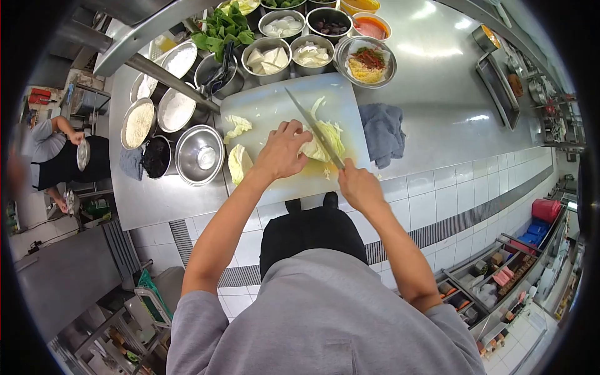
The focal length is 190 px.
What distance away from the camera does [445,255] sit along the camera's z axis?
1.455 m

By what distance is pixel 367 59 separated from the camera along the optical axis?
1.367ft

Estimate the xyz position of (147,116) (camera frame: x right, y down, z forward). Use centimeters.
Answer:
(-46.9, -24.4, 41.6)

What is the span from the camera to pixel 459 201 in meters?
1.430

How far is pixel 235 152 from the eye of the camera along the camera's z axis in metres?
0.466

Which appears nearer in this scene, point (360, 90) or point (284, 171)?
point (284, 171)

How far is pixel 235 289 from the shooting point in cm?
152.1

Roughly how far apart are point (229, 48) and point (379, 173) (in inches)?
21.75

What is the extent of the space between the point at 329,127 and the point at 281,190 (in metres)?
0.216

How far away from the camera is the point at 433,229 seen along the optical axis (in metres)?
1.475

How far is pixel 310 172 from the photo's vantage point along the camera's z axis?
520 mm

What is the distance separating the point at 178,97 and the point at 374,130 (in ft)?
2.060

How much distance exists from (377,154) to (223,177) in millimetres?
473

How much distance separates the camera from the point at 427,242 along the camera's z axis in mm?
1527

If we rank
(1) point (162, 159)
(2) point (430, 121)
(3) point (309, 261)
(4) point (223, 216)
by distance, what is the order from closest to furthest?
1. (4) point (223, 216)
2. (3) point (309, 261)
3. (1) point (162, 159)
4. (2) point (430, 121)

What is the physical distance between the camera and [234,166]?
0.470m

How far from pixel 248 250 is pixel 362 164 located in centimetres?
120.1

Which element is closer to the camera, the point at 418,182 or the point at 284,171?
the point at 284,171

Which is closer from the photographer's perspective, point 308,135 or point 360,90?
point 308,135

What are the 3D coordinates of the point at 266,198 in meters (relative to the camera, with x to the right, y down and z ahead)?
(-0.095, 0.006, 0.549)

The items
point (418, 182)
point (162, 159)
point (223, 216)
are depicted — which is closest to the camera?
point (223, 216)

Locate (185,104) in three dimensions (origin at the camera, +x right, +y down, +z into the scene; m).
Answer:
(-0.369, -0.296, 0.489)

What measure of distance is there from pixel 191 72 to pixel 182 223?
143.8 cm
